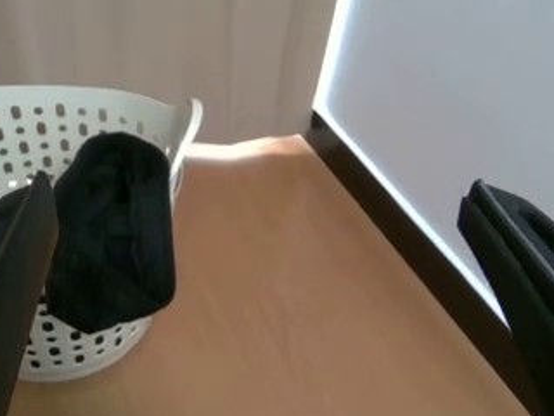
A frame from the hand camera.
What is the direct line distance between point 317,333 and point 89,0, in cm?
~69 cm.

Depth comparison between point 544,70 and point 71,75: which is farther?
Point 71,75.

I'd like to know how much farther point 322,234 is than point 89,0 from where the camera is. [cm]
~24 cm.

